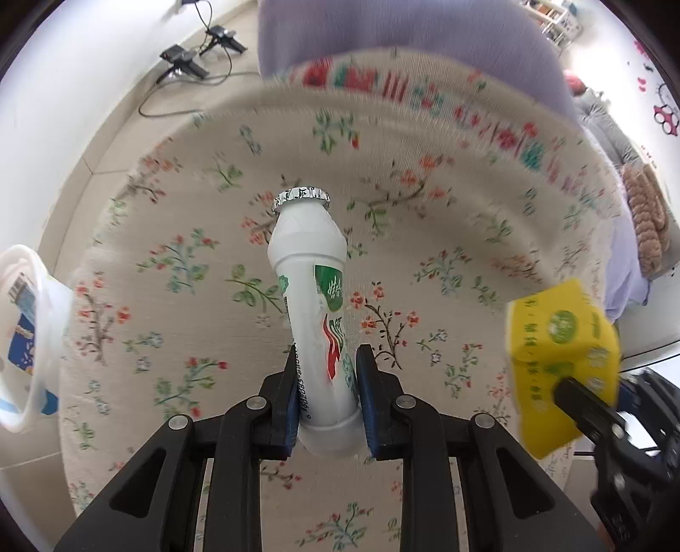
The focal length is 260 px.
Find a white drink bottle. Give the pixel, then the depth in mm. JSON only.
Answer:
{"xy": [312, 289], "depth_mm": 85}

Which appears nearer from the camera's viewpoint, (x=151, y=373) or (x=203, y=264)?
(x=151, y=373)

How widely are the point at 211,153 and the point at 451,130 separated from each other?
0.170m

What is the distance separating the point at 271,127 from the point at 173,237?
101 millimetres

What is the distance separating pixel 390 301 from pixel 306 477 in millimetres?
140

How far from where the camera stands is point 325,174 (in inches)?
6.69

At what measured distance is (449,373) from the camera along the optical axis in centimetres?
18.9

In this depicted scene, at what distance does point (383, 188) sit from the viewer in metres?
0.166

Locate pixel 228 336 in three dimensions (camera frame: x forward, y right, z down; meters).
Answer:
(0.151, -0.065, 0.032)

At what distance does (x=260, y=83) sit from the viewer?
13.2 centimetres

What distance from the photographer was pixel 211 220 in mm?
167

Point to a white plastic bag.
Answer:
(30,306)

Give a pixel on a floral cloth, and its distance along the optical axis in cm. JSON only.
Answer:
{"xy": [446, 237], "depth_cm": 18.7}

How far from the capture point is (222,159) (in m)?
0.170

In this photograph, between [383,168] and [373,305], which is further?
[373,305]

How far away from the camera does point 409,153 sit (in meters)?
0.141

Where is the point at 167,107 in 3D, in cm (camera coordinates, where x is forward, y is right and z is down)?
(51.7, -48.9, -52.8)

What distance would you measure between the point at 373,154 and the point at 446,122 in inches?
2.05

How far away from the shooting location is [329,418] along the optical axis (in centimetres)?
8.4

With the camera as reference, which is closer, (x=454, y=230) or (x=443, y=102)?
(x=443, y=102)
